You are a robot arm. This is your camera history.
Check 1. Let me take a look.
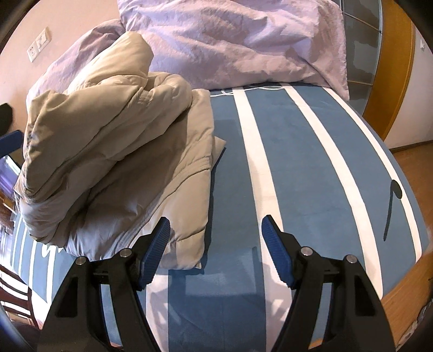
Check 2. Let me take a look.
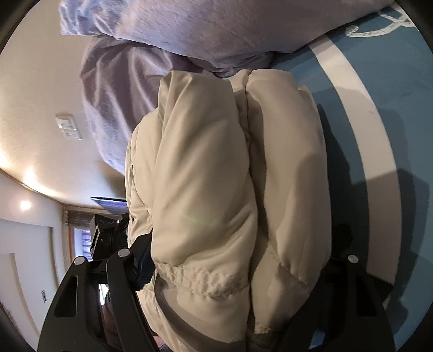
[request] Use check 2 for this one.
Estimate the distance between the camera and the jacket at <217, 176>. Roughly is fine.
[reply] The z-distance from the camera to the jacket at <217, 176> is 68 mm.
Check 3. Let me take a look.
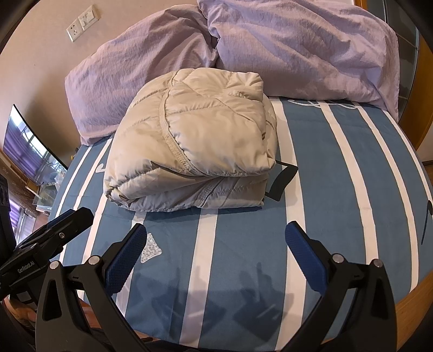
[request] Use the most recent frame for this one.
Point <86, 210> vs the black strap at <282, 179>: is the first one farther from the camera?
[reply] No.
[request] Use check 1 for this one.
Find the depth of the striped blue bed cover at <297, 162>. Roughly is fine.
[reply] Looking through the camera, the striped blue bed cover at <297, 162> is about 218 mm away.
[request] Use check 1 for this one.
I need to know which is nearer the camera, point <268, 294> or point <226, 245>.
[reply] Between point <268, 294> and point <226, 245>, the one more in the foreground is point <268, 294>.
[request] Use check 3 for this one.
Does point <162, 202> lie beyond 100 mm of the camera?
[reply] Yes.
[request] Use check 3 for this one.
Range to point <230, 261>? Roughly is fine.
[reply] The depth of point <230, 261> is 203 mm.
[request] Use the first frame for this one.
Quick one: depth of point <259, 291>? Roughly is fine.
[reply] The camera's distance to point <259, 291> comes out to 135 mm.
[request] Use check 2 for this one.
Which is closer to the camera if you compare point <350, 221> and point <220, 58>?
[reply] Of point <350, 221> and point <220, 58>, the lower depth value goes to point <350, 221>.
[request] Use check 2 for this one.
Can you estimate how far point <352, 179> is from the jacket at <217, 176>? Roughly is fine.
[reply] Taking depth into account, the jacket at <217, 176> and point <352, 179> are 94 mm apart.
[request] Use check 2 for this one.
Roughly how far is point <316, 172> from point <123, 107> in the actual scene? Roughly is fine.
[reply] The 3D distance between point <316, 172> and point <123, 107> comes to 352 mm.
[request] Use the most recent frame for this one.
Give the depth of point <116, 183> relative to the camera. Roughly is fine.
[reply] The range from the camera to point <116, 183> is 210 mm.
